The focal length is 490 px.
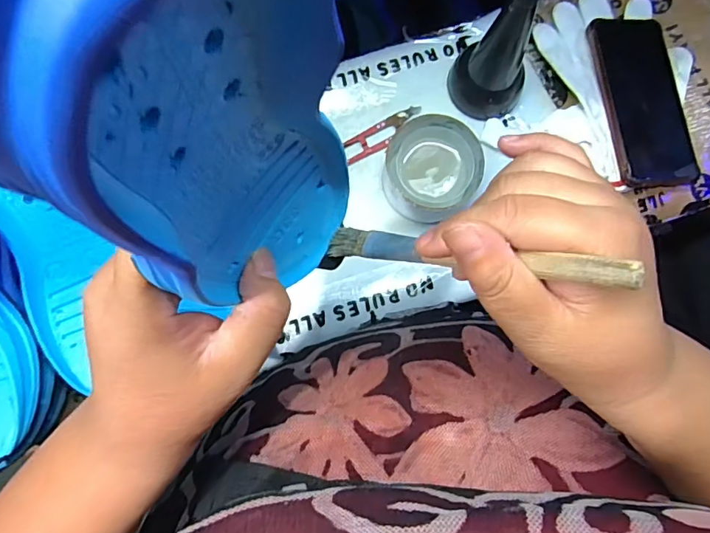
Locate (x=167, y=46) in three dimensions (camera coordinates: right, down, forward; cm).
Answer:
(-3.6, -4.2, 9.5)

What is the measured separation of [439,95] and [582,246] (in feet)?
1.058

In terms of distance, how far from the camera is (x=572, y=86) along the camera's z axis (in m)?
0.438

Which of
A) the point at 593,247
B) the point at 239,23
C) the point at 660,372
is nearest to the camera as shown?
the point at 239,23

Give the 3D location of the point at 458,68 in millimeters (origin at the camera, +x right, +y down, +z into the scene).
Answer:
(96, -183, 437)

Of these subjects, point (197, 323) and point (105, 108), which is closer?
point (105, 108)

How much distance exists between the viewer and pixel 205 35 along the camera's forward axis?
0.103 metres

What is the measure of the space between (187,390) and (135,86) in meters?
0.148

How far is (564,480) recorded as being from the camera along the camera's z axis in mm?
246

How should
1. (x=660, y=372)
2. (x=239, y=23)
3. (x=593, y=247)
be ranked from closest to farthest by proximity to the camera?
(x=239, y=23) < (x=593, y=247) < (x=660, y=372)

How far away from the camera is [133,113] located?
0.318 ft

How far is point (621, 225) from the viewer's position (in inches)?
6.99

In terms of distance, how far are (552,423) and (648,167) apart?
277 mm

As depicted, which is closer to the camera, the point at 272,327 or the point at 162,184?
the point at 162,184

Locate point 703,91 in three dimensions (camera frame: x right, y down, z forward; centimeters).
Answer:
(35.3, -17.7, 46.4)

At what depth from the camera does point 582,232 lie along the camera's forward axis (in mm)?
175

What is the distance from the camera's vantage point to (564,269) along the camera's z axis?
176 mm

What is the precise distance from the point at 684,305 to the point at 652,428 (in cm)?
41.8

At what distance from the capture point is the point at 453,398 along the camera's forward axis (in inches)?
10.74

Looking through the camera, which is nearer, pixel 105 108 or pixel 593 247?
pixel 105 108

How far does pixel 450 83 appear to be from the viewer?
451 mm

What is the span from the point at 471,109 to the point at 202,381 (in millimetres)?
351

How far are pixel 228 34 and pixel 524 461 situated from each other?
23.3 cm
